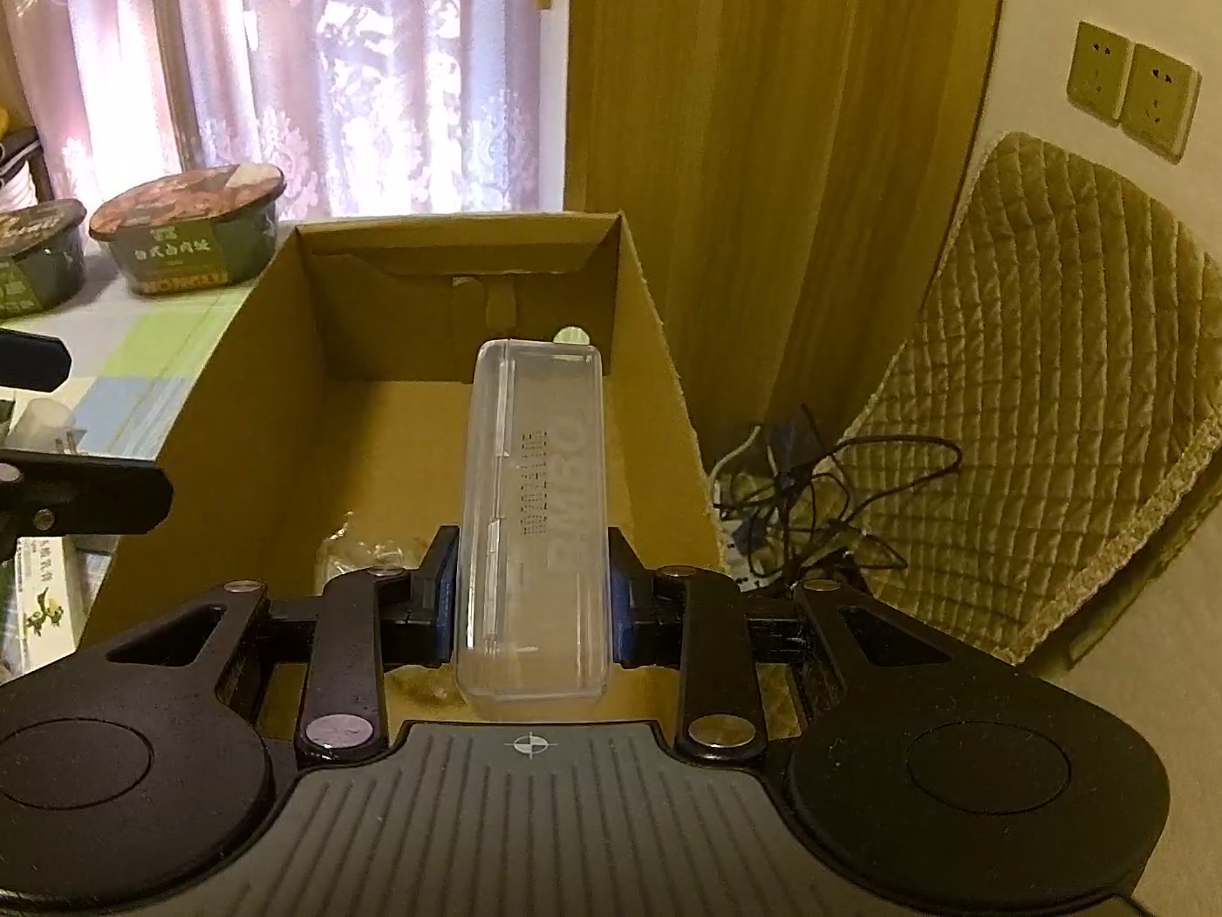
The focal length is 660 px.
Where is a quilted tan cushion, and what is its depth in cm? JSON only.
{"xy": [1066, 347], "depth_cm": 43.8}
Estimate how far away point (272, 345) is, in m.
0.361
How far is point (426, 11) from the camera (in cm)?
128.5
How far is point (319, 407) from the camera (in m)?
0.439
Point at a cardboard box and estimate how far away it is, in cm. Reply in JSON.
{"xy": [324, 414], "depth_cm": 44.2}
